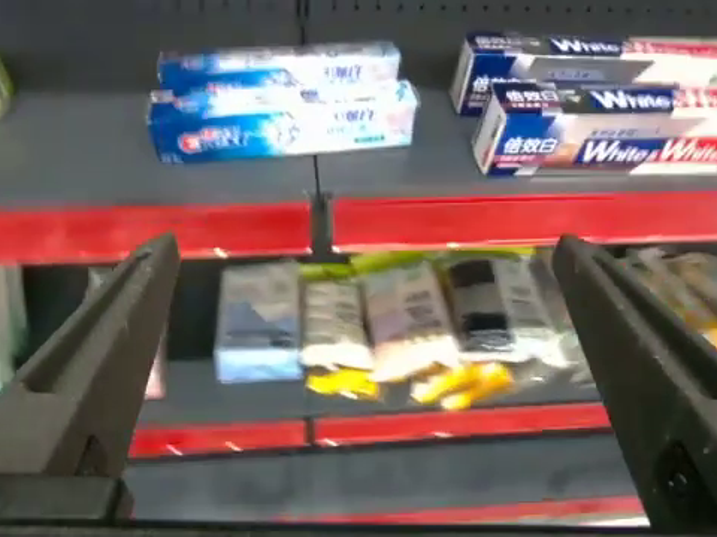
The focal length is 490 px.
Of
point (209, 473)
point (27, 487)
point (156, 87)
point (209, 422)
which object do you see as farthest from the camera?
point (209, 473)

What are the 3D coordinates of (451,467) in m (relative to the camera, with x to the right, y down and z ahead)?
(0.193, 0.414, 1.048)

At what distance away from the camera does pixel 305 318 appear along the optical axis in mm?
746

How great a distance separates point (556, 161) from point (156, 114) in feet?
0.97

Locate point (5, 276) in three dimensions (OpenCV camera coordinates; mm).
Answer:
(-494, 11, 662)

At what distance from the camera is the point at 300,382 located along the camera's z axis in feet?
2.35

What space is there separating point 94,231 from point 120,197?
0.099ft

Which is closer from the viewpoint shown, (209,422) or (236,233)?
(236,233)

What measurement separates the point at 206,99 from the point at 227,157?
0.04m

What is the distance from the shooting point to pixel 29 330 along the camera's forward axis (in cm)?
72.9

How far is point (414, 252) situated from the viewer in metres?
0.78

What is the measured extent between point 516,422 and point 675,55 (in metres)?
0.52

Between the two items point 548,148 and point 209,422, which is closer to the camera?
point 548,148

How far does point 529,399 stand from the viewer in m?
0.75

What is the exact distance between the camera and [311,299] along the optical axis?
0.77 meters

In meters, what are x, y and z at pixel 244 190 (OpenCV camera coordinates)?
(-0.082, -0.057, 0.353)

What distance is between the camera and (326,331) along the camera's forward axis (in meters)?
0.73

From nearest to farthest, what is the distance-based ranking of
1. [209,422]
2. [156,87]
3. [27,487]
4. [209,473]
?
[27,487] → [156,87] → [209,422] → [209,473]

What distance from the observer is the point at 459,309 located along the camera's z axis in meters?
0.72

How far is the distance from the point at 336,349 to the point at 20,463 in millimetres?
648

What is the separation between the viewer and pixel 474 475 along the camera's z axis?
1.04 meters

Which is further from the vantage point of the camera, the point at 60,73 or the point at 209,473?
the point at 209,473

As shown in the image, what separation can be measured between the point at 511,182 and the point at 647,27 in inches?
14.45
